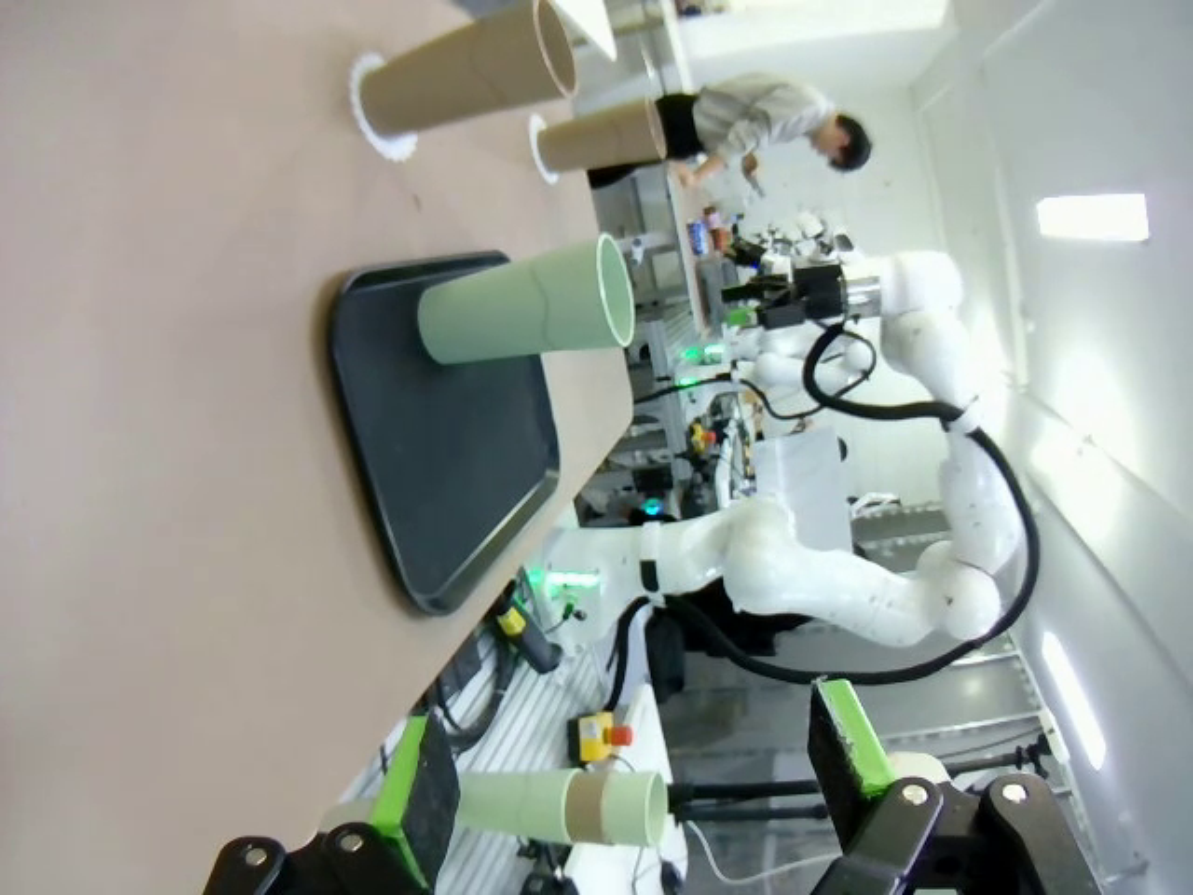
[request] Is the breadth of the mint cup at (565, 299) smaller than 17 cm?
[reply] Yes.
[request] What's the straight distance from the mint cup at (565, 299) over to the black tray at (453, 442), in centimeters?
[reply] 16.6
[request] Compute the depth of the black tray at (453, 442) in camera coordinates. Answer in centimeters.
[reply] 56.3
